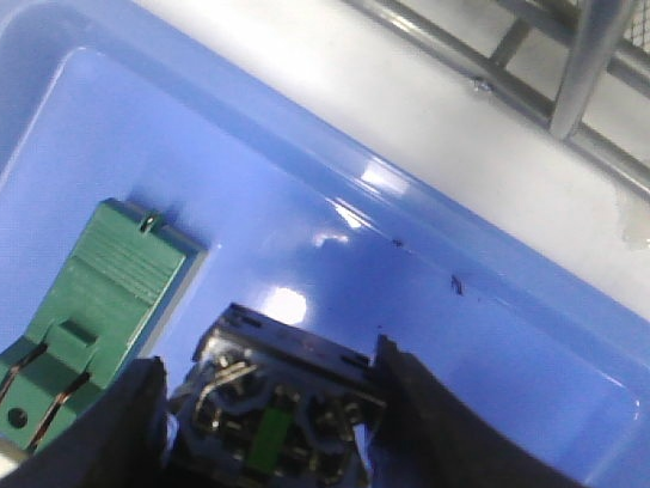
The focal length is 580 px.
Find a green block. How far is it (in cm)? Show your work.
Pixel: (128, 263)
Endpoints: (11, 439), (160, 216)
Apparent span = √((160 - 11)² + (439 - 216)²) = 268 px
True span ≈ 10.6 cm
Distance from the camera = focal length × true span / apparent span = 580 × 10.6 / 268 = 22.9 cm
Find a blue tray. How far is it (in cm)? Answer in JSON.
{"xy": [78, 102], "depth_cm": 26.4}
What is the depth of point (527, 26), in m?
0.214
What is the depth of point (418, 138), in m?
0.243
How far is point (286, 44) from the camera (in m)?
0.249
